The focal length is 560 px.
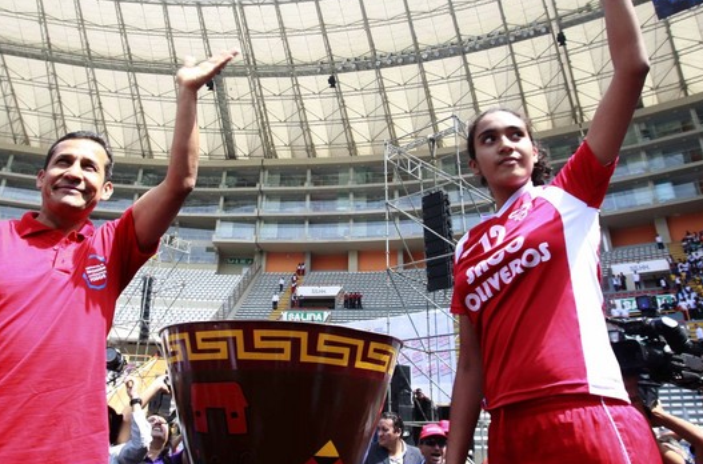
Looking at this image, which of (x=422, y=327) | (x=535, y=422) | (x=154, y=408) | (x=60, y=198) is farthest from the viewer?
(x=422, y=327)

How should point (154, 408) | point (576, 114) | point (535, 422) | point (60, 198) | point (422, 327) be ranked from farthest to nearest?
point (576, 114) > point (422, 327) > point (154, 408) > point (60, 198) > point (535, 422)

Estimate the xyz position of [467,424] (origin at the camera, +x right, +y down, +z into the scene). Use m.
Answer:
(0.29, 0.49, 1.54)

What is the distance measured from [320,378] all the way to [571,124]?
27760 millimetres

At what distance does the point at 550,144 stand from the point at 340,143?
9948mm

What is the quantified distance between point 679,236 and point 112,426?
84.4 feet

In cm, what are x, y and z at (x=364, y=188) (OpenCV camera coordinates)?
(62, -231, 2973)

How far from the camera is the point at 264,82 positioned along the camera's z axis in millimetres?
25772

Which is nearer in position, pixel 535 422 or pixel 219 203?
pixel 535 422

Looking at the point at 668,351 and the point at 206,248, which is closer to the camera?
the point at 668,351

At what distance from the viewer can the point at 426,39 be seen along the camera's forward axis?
2380cm

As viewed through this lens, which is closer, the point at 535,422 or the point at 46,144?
the point at 535,422

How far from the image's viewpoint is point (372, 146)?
1143 inches

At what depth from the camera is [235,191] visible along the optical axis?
30.6 metres

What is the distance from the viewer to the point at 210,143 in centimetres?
2937

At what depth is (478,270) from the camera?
1509 mm

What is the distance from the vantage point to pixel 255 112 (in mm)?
27463

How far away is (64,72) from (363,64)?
14.1 meters

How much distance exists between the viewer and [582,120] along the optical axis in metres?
25.4

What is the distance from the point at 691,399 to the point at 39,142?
98.7 ft

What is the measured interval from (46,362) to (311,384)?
71cm

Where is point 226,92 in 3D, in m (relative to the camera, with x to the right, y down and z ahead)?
(-6.05, -6.72, 26.26)

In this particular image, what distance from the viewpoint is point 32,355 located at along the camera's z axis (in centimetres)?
126
